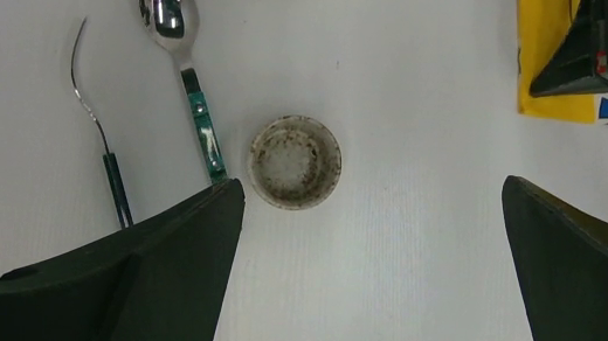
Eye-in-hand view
Query: How far should I advance the hand so its fingertips are level with the teal-handled spoon at (168, 11)? I need it in cm.
Result: 20cm
Query: is the teal-handled spoon at (168, 11) on the gripper's right side
Reply YES or NO.
Result: NO
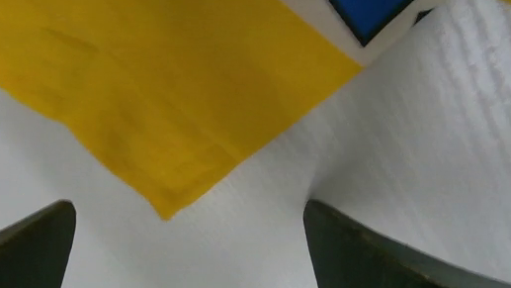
Query: How far should I advance the hand so its fingertips are level with the cloth at (121, 26)? I need it in cm.
Result: 3cm
Query: is the cloth at (121, 26) on the gripper's right side
Reply YES or NO.
Result: NO
